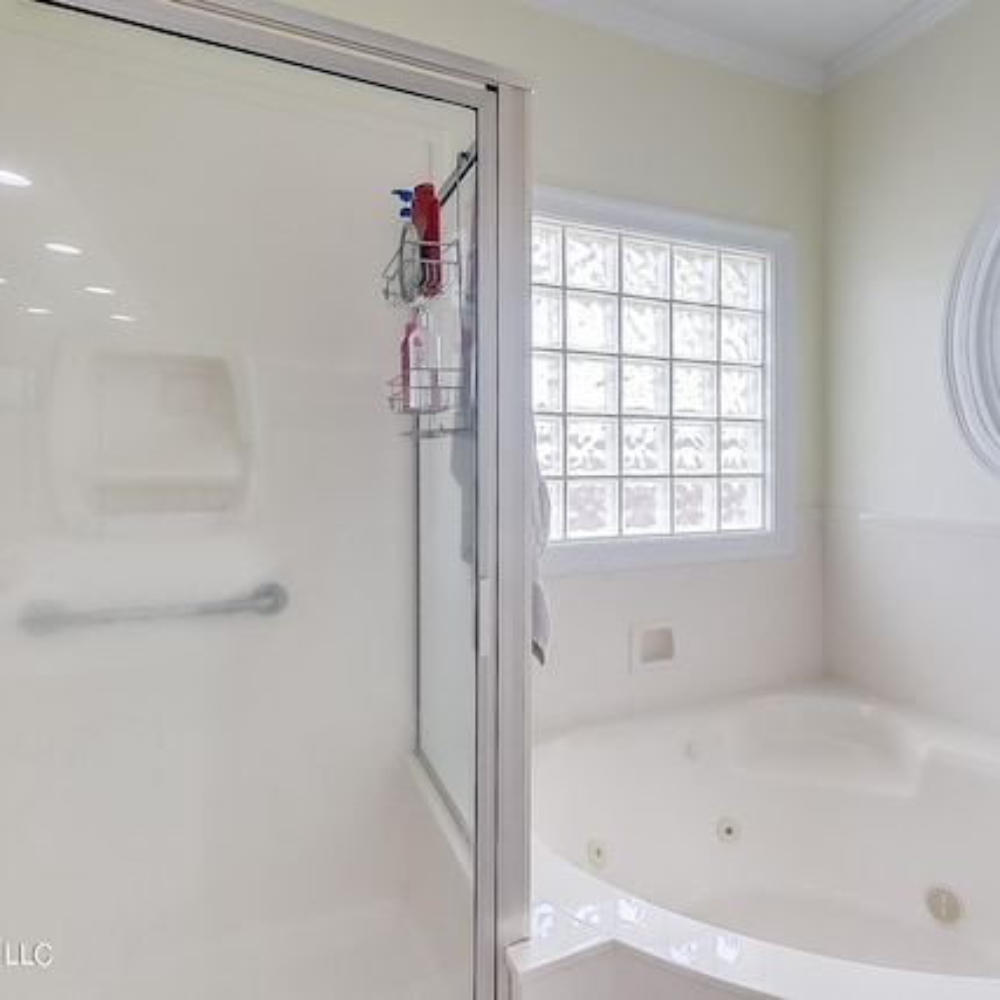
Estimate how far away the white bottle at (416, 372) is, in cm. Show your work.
Endpoints: (405, 324), (422, 411)
Real size ≈ 20.4 cm
Size in the image = √((422 - 405)² + (411 - 324)²) = 89 px
Focal length ≈ 710 px
Depth = focal length · real size / size in the image = 710 · 20.4 / 89 = 162.7 cm
